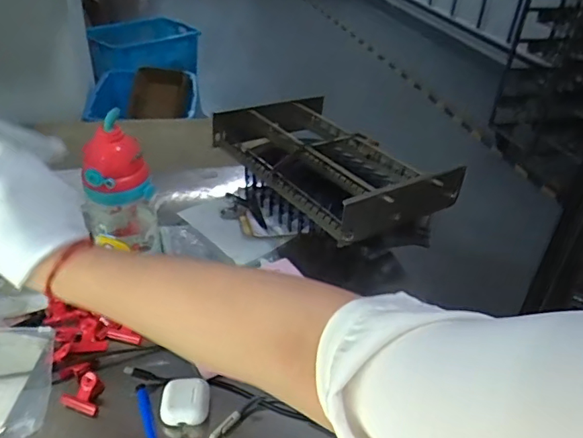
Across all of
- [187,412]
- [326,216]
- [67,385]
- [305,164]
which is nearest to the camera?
[187,412]

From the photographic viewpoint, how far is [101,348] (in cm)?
56.0

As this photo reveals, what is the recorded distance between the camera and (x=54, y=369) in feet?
1.739

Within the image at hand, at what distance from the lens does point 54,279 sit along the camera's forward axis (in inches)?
15.99

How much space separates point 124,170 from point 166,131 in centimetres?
103.4

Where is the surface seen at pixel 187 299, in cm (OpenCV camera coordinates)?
(-7.9, 6.2, 38.8)

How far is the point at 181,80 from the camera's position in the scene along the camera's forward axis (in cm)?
261.9

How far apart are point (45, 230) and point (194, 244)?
301 mm

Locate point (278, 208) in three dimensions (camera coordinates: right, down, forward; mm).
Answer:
(-20, -16, 766)

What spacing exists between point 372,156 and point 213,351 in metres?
0.481

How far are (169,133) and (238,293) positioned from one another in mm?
1254

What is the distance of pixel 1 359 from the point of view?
0.526 metres

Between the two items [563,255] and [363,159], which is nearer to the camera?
[363,159]

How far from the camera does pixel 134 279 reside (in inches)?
15.87

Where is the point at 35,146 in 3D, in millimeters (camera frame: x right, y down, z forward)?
(-254, -72, 504)

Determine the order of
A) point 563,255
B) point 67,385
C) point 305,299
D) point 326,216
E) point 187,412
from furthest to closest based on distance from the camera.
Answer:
point 563,255
point 326,216
point 67,385
point 187,412
point 305,299

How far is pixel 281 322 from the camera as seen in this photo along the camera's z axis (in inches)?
14.03

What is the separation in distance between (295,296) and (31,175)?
0.807 feet

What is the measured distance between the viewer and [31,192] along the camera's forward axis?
1.352ft

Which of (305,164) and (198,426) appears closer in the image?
(198,426)

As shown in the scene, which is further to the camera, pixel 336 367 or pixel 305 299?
pixel 305 299

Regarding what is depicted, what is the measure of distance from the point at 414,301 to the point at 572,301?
1162 mm

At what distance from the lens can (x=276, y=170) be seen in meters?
0.692
